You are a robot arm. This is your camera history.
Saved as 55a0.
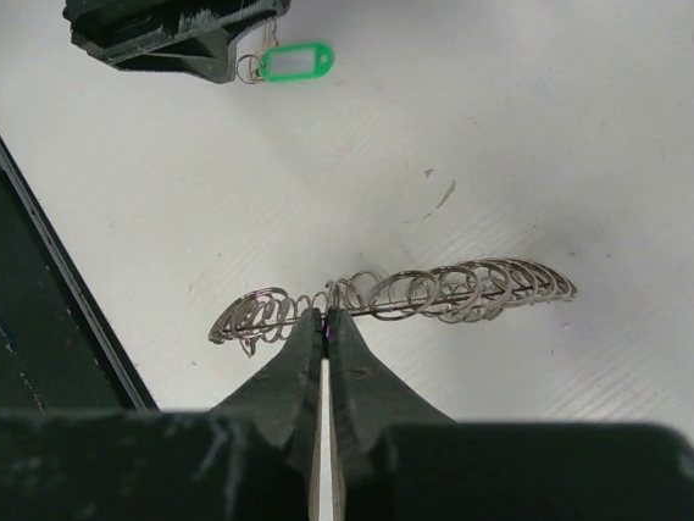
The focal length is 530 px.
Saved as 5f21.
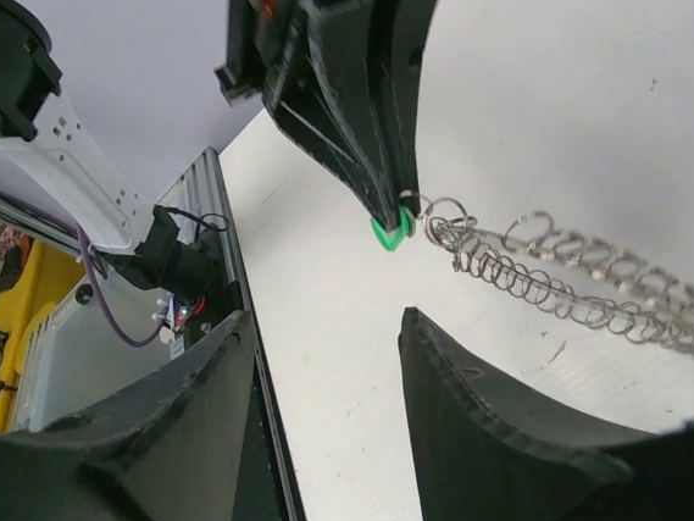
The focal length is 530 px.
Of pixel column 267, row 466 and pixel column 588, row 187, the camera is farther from pixel column 267, row 466.
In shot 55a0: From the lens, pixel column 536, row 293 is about 26.8 centimetres away.
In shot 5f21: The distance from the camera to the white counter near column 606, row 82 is 41.8 centimetres.
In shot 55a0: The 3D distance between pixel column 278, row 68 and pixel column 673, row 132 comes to 21.9 centimetres.
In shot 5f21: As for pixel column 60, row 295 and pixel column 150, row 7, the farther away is pixel column 60, row 295.
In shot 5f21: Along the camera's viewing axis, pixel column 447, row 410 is 9.0 centimetres out.
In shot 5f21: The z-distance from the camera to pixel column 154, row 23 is 73.3 centimetres.
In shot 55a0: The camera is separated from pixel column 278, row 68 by 32.4 centimetres.
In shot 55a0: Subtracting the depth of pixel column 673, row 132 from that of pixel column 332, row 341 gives -13.7 centimetres.
